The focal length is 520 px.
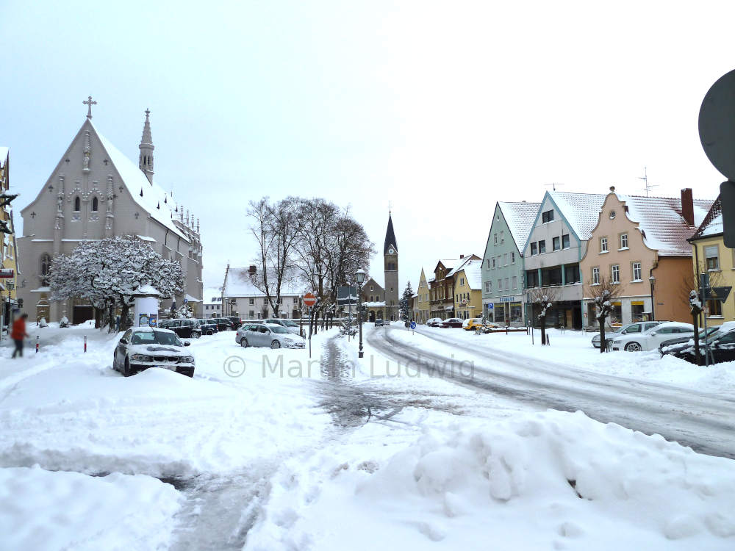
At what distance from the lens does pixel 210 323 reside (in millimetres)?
52000

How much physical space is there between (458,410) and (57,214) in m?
8.27

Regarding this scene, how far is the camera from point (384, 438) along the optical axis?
8.32 meters

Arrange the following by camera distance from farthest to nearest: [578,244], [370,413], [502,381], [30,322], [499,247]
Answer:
[499,247] → [578,244] → [502,381] → [370,413] → [30,322]

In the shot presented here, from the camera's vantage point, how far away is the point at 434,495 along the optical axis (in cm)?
493

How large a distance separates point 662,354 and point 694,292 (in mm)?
2647

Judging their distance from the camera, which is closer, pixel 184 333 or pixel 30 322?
pixel 30 322

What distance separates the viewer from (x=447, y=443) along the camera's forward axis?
5.54 meters

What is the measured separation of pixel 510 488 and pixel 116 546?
135 inches

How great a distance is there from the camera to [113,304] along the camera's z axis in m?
4.66

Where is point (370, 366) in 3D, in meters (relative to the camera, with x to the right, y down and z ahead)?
(0.13, 3.50, 19.84)

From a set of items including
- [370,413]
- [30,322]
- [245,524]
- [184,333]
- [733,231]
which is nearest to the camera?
[30,322]

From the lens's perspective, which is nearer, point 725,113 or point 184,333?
point 725,113

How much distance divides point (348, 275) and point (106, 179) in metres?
44.0

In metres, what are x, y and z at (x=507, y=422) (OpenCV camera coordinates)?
(1.57, 1.65, 5.77)

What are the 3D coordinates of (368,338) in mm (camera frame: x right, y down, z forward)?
(93, 5278, 43281)

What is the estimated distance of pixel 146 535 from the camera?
15.3 ft

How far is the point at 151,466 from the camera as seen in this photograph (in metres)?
6.93

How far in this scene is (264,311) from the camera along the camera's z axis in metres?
75.8

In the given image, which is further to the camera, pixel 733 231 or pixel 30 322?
pixel 733 231

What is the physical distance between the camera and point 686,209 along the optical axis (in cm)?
4362

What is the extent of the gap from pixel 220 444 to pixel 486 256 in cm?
6179

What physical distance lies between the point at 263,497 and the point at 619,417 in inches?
292
